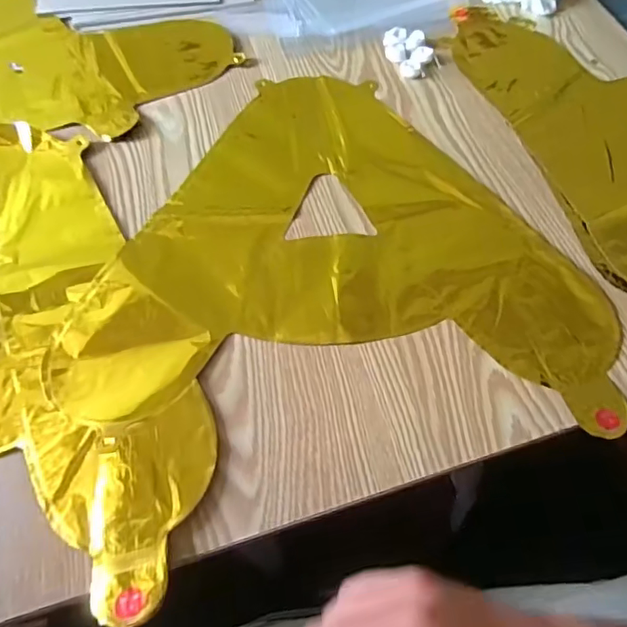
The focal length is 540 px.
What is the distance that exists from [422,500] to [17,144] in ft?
1.767

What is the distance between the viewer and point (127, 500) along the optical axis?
0.341 meters

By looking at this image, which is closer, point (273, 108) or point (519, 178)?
point (519, 178)

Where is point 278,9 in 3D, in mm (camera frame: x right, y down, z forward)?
(-39, -340, 584)

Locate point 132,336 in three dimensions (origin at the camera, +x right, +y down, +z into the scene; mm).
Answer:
(-127, 15, 398)

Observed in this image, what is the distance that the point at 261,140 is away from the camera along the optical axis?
0.490 metres

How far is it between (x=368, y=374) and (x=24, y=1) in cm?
57.2

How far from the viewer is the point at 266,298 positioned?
1.355 feet

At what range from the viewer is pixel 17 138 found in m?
0.486

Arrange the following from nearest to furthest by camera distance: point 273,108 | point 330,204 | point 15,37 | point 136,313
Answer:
point 136,313 < point 330,204 < point 273,108 < point 15,37

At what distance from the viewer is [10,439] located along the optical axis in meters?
0.367

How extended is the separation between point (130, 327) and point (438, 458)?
0.232 m

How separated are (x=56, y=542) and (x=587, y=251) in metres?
0.420

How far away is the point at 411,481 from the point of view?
0.345 meters

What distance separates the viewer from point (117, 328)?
1.318ft

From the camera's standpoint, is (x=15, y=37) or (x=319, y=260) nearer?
(x=319, y=260)

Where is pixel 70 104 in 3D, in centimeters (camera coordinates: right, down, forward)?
(-22.8, -19.7, 51.5)

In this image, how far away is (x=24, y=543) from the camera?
339 mm

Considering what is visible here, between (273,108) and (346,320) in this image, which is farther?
(273,108)

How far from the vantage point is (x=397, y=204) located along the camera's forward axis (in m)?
0.447

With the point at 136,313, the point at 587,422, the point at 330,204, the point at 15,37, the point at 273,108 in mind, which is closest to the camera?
the point at 587,422

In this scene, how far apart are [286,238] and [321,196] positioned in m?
0.052

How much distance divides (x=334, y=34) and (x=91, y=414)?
444 millimetres
